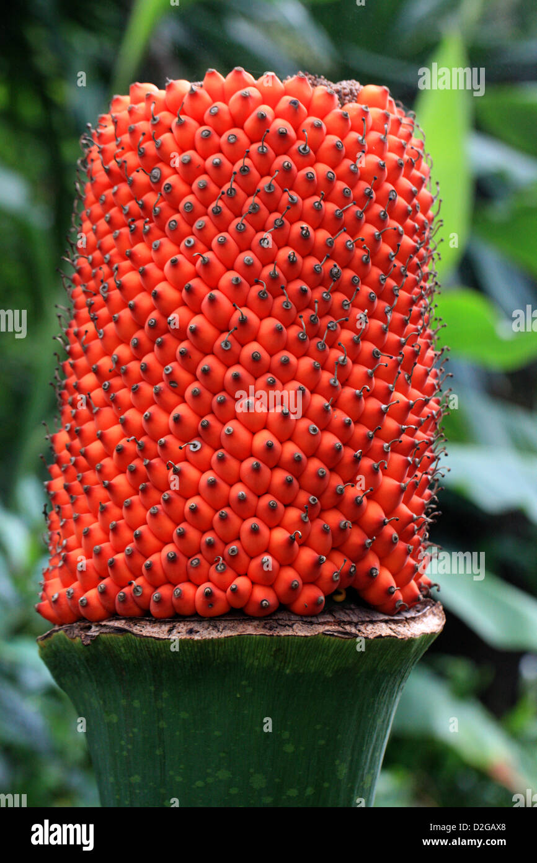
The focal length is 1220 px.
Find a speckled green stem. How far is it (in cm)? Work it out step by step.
Location: (240, 704)
Edge pixels: (77, 711), (398, 697)
Span in the image = sqrt((398 - 77)**2 + (711 - 697)**2) = 321 px
Real span ~ 17.7 cm
Distance = focal length * real span / span in the image = 1220 * 17.7 / 321 = 67.3 cm
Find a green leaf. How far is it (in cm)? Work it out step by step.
Location: (449, 150)
Edge pixels: (446, 36), (452, 267)
Span in the image = sqrt((452 - 446)**2 + (267 - 36)**2) = 231 px
Real span ~ 26.2 cm
Distance = focal length * real span / span in the image = 1220 * 26.2 / 231 = 138.4 cm
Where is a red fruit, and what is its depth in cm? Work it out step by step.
Location: (248, 356)
Edge pixels: (214, 614), (287, 79)
Span in the image = sqrt((287 - 214)**2 + (614 - 79)**2) = 540 px
Real span ~ 30.1 cm
Distance = focal length * real span / span in the image = 1220 * 30.1 / 540 = 68.0 cm
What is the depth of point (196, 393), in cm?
66.7
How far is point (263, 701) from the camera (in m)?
0.663
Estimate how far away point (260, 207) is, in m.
0.671
